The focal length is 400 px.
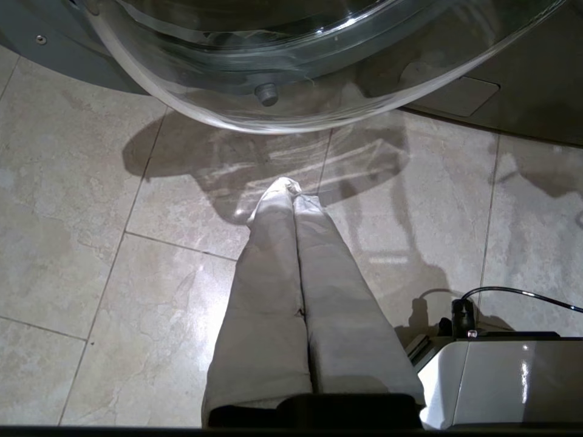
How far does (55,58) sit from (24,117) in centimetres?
60.8

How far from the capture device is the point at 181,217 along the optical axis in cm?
77.6

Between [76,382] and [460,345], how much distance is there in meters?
0.644

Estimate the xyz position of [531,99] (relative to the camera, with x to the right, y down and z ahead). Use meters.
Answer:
(0.422, -0.212, 0.745)

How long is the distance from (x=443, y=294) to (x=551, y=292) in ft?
0.676

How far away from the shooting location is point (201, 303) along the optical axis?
739mm

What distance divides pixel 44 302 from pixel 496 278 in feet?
2.846

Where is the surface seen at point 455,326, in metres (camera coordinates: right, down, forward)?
(0.218, 0.146, 0.552)

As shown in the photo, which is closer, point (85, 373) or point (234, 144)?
point (85, 373)

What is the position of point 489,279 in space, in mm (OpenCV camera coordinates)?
(376, 117, 794)

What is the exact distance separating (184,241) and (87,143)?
301mm

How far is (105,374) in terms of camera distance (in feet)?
2.277

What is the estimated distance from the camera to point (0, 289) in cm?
71.3

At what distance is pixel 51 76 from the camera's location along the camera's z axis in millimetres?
829

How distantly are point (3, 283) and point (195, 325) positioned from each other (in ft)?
1.261

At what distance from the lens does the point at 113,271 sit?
739mm

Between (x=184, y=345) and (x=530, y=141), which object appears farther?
(x=530, y=141)

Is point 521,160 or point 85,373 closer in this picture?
point 85,373

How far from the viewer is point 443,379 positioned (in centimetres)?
49.5

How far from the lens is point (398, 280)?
2.553 ft

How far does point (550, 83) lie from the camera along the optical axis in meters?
0.699
